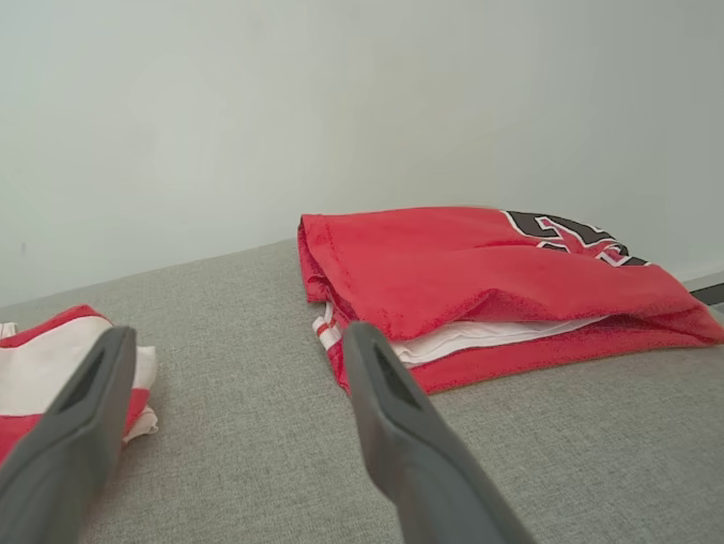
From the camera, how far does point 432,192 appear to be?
2.219 feet

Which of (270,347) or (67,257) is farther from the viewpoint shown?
(67,257)

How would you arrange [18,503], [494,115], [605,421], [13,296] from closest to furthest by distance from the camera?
[18,503], [605,421], [13,296], [494,115]

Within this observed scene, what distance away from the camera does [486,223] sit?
0.388 m

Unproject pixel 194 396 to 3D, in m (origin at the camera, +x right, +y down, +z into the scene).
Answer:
(-0.090, 0.066, 0.267)

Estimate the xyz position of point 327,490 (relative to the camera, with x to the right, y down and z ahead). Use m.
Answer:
(-0.014, 0.092, 0.216)

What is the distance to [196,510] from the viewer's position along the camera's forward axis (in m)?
0.205

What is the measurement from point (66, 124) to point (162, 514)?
455 mm

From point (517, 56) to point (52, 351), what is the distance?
0.603 m

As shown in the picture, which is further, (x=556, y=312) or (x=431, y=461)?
(x=556, y=312)

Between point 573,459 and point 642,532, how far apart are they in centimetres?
3.7

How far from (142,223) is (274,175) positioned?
0.520 feet

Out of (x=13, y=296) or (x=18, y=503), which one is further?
(x=13, y=296)

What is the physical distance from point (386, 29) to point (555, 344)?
0.426m

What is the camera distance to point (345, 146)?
2.033ft

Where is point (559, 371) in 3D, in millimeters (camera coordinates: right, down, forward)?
(99, 51, 289)

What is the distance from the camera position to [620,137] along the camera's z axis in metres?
0.739

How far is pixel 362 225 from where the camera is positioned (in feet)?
1.257

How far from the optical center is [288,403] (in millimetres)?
263

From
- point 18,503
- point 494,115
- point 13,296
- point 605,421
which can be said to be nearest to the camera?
point 18,503

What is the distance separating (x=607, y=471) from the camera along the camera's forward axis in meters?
0.233

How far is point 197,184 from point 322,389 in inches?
14.91

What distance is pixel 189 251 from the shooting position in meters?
0.594
